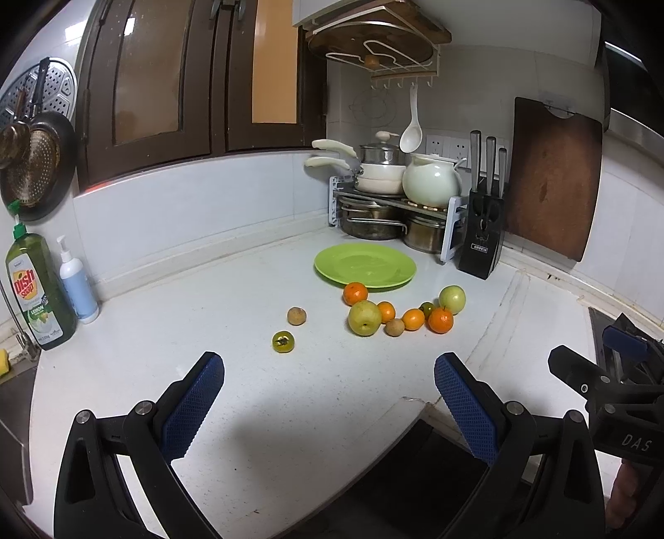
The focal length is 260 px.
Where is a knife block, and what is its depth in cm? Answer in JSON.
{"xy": [482, 245], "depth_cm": 50.6}
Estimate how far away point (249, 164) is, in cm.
58.4
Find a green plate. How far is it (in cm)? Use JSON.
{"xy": [365, 265], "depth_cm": 57.1}
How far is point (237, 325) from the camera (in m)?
0.383
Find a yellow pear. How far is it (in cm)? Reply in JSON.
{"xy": [364, 317], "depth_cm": 34.8}
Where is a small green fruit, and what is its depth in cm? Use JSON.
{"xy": [283, 341], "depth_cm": 32.8}
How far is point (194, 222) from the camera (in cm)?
54.4
